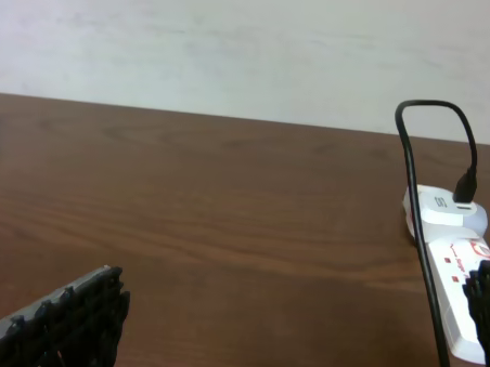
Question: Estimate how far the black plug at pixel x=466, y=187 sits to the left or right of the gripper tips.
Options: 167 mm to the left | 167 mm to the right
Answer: 167 mm to the right

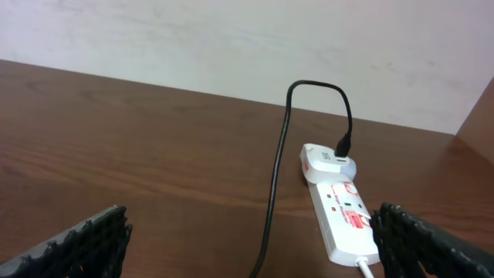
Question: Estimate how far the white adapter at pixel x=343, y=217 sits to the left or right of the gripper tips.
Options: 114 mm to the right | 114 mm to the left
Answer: 114 mm to the right

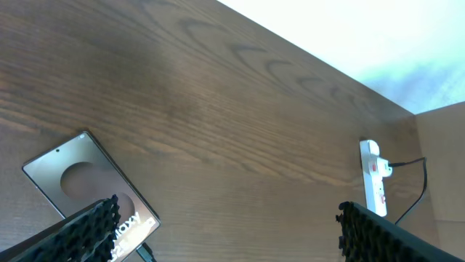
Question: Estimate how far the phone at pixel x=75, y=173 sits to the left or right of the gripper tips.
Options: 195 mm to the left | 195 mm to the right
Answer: 195 mm to the left

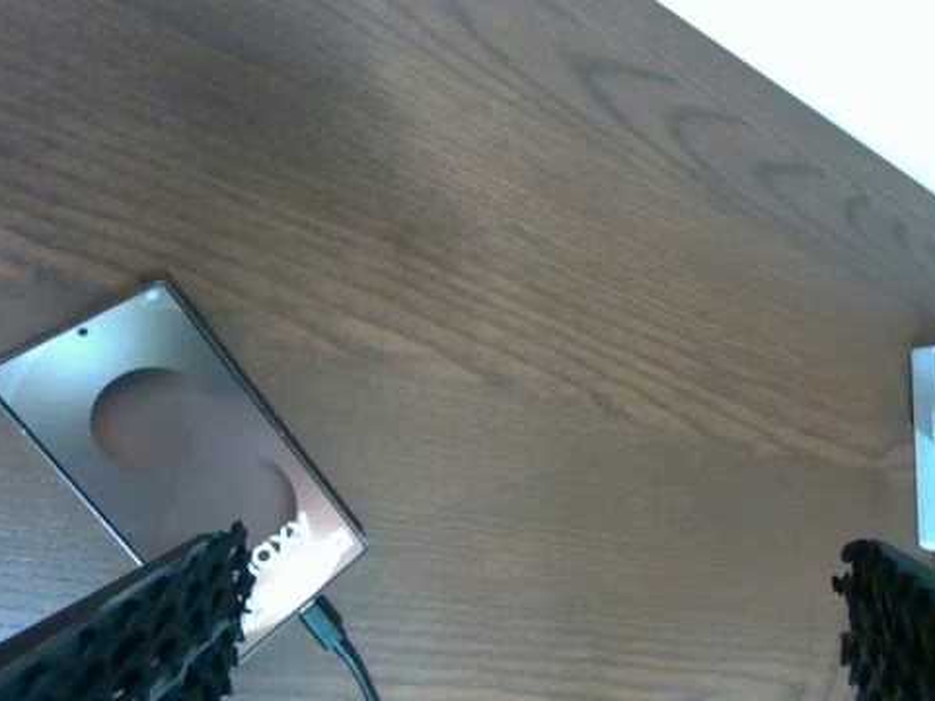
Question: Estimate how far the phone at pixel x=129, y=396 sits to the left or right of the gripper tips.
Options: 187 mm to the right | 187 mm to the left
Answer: 187 mm to the left

